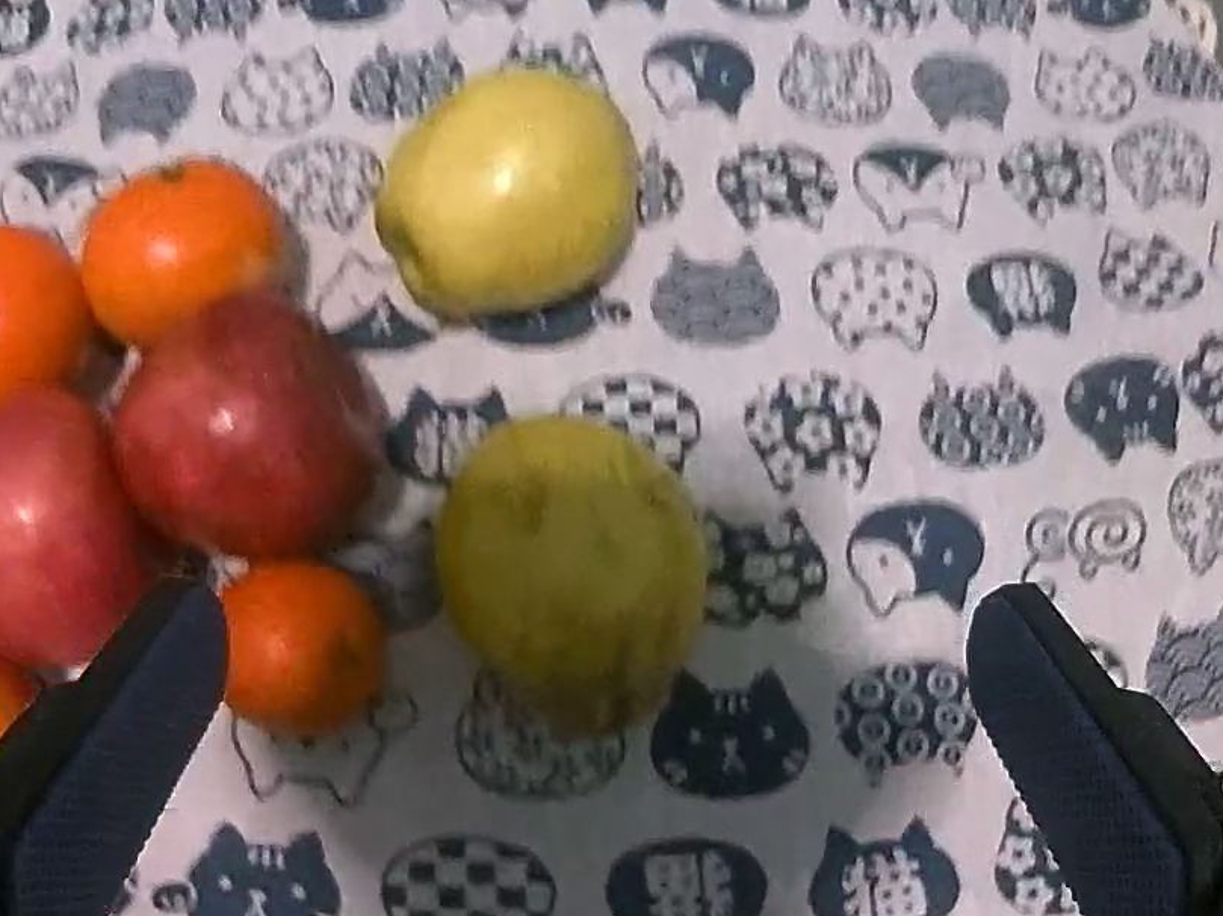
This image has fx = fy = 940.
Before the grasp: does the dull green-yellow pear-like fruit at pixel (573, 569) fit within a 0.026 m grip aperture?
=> no
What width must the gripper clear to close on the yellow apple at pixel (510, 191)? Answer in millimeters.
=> 78 mm, roughly.
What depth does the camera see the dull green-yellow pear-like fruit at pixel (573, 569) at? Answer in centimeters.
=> 19.4 cm from the camera.
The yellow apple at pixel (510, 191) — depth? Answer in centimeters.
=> Maybe 24.7 cm.
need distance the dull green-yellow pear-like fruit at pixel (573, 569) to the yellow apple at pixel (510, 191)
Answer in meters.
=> They're about 0.104 m apart.
